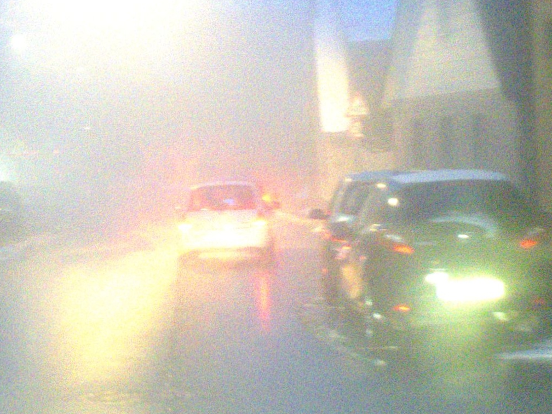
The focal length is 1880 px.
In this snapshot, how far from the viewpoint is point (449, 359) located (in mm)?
15821

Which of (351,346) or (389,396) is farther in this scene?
(351,346)

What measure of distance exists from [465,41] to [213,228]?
5802 mm

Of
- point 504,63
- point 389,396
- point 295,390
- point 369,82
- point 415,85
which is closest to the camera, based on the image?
point 389,396

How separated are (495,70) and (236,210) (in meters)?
4.90

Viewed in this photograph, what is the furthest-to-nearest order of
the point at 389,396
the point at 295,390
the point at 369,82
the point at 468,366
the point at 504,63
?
the point at 369,82 → the point at 504,63 → the point at 468,366 → the point at 295,390 → the point at 389,396

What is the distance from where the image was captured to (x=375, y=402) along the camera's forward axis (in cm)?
1259

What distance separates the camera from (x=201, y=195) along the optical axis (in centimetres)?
3127

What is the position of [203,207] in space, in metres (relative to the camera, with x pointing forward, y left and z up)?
(31.29, 1.21, -0.01)

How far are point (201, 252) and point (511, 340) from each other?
15841 mm

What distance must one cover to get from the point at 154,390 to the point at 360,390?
1.57 metres

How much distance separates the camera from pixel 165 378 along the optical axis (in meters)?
14.6

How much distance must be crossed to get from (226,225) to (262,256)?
787mm

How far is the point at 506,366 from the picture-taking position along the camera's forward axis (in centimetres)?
1581

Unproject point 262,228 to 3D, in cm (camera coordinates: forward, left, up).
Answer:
(3116, 23, -35)

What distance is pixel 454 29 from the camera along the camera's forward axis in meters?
33.7

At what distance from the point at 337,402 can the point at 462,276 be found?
343cm

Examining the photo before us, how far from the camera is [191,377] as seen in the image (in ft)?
47.5

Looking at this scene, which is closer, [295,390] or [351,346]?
[295,390]

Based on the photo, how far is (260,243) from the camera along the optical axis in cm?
3116

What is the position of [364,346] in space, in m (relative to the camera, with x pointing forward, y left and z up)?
(16.29, -0.77, -1.20)

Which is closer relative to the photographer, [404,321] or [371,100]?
[404,321]

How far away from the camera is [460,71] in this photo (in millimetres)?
33478
